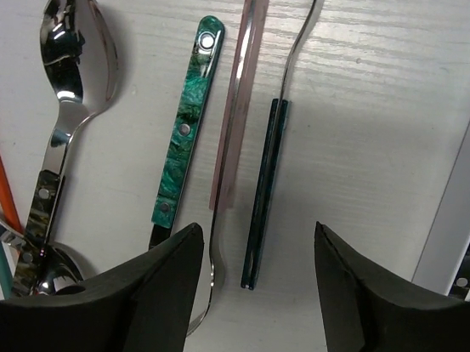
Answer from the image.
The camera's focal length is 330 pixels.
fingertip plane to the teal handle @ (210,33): 8.5 centimetres.
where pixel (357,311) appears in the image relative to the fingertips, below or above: Below.
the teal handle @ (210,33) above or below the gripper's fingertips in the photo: Above.
